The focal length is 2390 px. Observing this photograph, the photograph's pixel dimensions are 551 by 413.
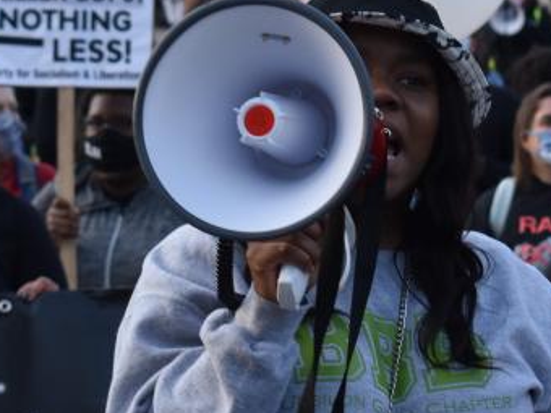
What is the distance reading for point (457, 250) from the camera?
10.3ft

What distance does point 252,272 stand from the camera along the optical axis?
275cm

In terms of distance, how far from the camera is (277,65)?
2.84 meters

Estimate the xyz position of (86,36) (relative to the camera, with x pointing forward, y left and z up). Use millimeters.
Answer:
(7854, 620, 559)

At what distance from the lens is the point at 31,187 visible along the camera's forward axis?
951cm

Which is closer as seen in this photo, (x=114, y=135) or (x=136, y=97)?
(x=136, y=97)

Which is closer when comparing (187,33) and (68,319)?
(187,33)

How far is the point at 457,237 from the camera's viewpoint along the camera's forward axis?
10.3 ft

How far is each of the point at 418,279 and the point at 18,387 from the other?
2.80 m

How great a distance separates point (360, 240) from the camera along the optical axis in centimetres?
288

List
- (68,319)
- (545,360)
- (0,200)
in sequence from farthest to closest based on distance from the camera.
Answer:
(0,200) > (68,319) > (545,360)

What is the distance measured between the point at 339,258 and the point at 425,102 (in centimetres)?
37

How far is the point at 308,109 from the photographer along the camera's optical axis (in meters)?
2.80

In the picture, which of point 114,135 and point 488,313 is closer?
point 488,313

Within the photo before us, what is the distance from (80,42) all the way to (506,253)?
4.74 m

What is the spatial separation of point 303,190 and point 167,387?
0.33 metres

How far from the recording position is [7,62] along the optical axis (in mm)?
7893

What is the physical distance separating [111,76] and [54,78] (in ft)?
0.69

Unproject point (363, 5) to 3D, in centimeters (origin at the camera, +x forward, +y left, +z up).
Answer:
(308, -11, 26)

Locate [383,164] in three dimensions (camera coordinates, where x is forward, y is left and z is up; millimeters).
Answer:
(2834, -128, 50)

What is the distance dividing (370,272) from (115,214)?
4.60m

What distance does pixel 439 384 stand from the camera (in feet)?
9.96

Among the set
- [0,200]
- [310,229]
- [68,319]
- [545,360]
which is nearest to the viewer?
[310,229]
